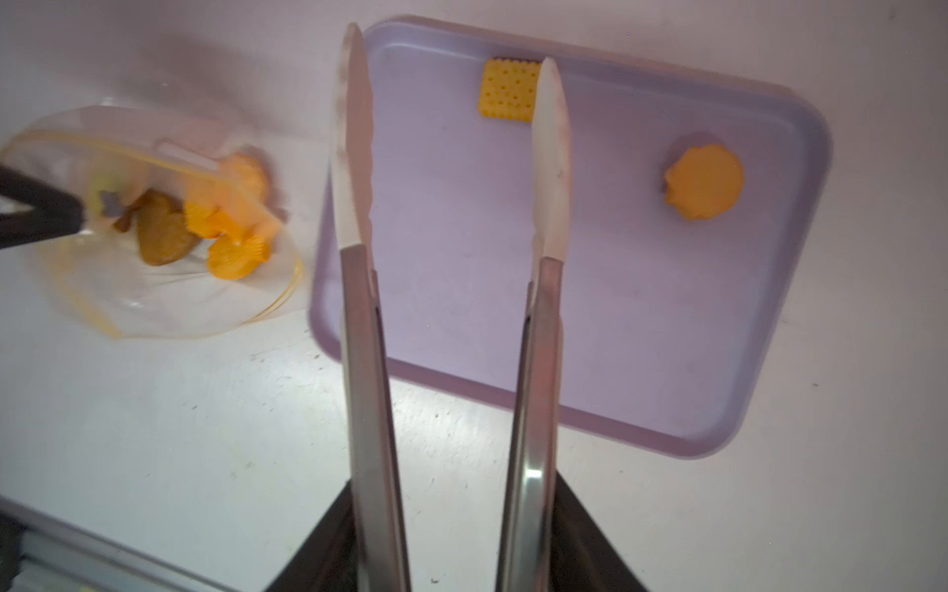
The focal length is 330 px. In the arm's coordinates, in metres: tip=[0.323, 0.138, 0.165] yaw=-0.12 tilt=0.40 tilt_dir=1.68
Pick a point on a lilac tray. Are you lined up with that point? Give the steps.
Lilac tray: at (673, 288)
Spot straight below the gripper: (481, 351)
Offset right in the picture ≈ 0.133 m
Offset up in the picture ≈ 0.045 m
Picture right, in the arm's axes = (cos(yaw), sin(yaw)) = (cos(-0.12), sin(-0.12)) = (0.993, -0.120)
Picture up, in the arm's axes = (-sin(yaw), cos(yaw)) = (0.120, 0.993)
Move = offset right × picture right + offset up × picture up = 0.133 × (0.993, -0.120) + 0.045 × (0.120, 0.993) = (0.137, 0.029) m
Goal = tip + move = (0.323, 0.138) + (0.137, 0.029) = (0.460, 0.167) m
Distance to move = √(0.137² + 0.029²) = 0.140 m
Lined up (within 0.02 m)? 0.140 ≥ 0.02, so no
